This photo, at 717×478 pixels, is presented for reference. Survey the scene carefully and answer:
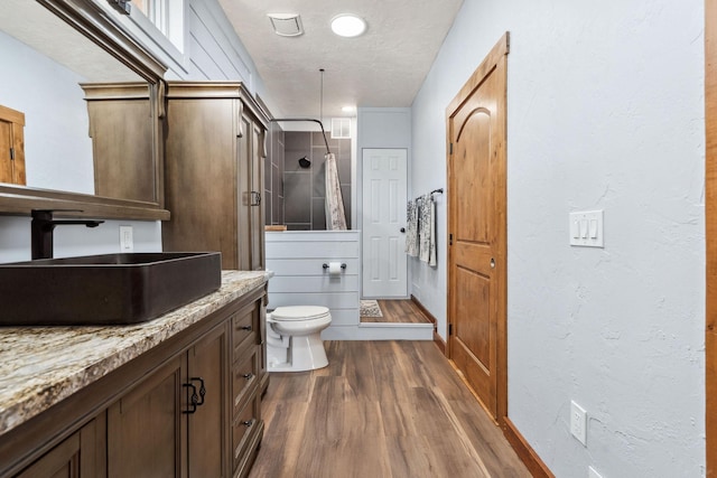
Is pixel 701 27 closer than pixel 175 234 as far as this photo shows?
Yes

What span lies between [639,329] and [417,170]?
347 cm

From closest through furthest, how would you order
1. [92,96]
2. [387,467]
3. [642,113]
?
[642,113] → [92,96] → [387,467]

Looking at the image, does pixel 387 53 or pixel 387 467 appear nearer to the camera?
pixel 387 467

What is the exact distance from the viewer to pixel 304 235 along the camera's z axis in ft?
11.2

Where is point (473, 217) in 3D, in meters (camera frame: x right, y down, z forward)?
(0.74, -0.14, 2.39)

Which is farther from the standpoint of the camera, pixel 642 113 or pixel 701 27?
pixel 642 113

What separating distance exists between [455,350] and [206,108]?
7.57 ft

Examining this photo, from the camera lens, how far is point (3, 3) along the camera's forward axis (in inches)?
37.9

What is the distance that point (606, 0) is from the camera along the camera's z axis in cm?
113

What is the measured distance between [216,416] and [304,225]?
3.98m

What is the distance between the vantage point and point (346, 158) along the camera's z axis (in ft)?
16.6

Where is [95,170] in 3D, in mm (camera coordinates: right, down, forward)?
(-946, -246, 1335)

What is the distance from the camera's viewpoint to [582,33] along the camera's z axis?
4.12ft

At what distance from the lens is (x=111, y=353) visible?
0.60 meters

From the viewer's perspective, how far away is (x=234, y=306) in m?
1.30

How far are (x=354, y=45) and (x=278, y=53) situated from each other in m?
0.68

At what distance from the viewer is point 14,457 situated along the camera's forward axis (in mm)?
449

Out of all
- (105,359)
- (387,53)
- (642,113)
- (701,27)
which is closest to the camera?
(105,359)

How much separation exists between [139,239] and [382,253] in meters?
3.39

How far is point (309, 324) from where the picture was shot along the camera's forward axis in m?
2.73

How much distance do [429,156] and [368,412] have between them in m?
2.47

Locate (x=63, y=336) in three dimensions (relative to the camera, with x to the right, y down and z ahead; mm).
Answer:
(-552, 182, 693)
